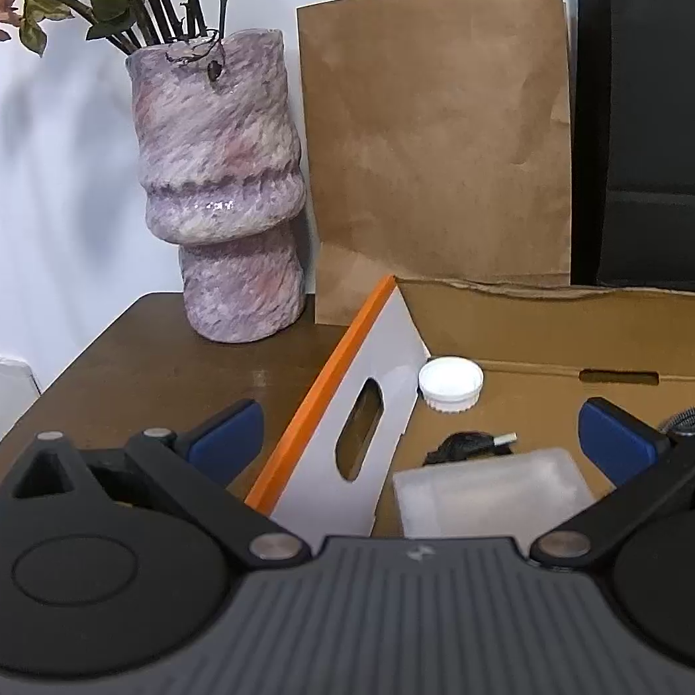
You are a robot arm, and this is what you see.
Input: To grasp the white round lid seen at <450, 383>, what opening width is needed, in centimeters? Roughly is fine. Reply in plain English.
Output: The physical width of the white round lid seen at <450, 383> comes out to 4 cm.
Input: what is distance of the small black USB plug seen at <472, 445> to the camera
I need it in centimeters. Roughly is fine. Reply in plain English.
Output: The distance between the lens and the small black USB plug seen at <472, 445> is 26 cm.
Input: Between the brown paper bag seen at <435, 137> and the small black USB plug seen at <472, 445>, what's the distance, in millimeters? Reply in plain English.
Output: The brown paper bag seen at <435, 137> and the small black USB plug seen at <472, 445> are 213 mm apart.
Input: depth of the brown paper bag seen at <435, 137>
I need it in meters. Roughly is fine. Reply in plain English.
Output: The distance between the lens and the brown paper bag seen at <435, 137> is 0.35 m.
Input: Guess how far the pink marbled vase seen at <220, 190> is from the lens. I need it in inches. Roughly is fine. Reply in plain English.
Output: Relative to the camera, the pink marbled vase seen at <220, 190> sits at a depth of 13 in.
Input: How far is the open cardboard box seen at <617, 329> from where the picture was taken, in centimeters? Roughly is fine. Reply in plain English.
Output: The depth of the open cardboard box seen at <617, 329> is 31 cm.
